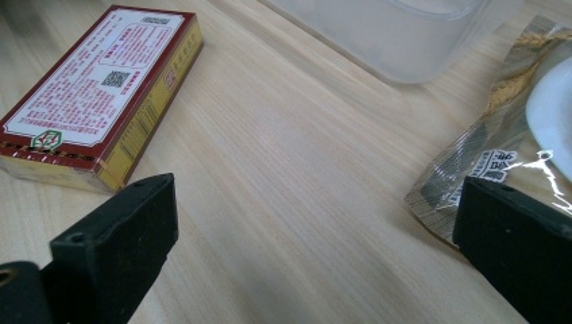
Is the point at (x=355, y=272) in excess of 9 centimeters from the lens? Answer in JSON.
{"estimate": true}
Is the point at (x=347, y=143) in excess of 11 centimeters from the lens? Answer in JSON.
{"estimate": true}
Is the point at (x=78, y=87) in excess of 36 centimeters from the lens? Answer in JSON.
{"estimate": false}
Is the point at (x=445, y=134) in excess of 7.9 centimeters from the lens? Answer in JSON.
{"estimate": true}
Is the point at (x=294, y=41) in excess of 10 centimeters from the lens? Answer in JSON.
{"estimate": true}
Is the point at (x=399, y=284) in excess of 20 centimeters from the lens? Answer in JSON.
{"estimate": false}
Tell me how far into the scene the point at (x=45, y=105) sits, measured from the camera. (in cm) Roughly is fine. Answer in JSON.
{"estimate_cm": 14}
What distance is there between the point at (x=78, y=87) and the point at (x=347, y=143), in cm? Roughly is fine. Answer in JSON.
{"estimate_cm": 14}
